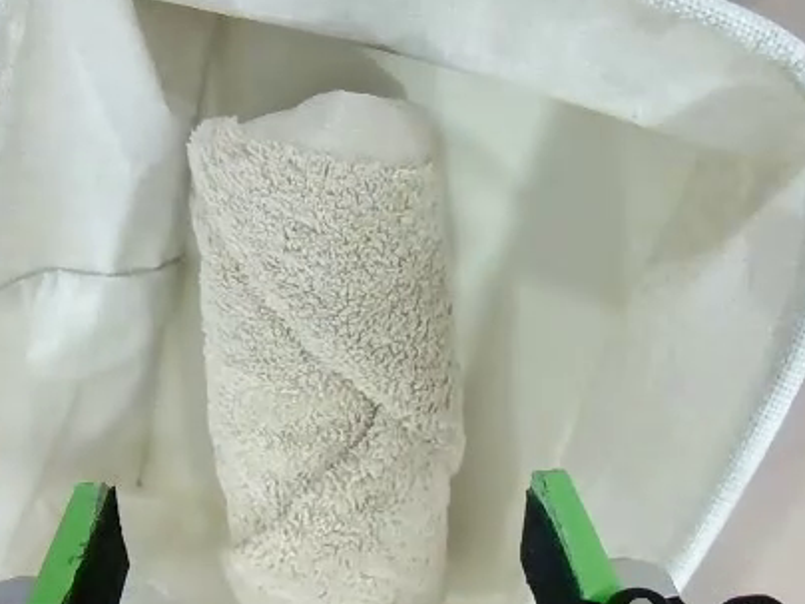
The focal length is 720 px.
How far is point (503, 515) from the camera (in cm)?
30.5
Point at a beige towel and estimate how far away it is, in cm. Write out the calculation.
Location: (325, 405)
Edges: (207, 393), (457, 373)
Span in pixels = √((457 - 207)² + (393 - 373)²) = 251 px
Real span ≈ 8.6 cm
Depth = focal length × real span / span in pixels = 720 × 8.6 / 251 = 24.7 cm
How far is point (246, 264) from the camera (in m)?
0.224
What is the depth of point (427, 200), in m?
0.217
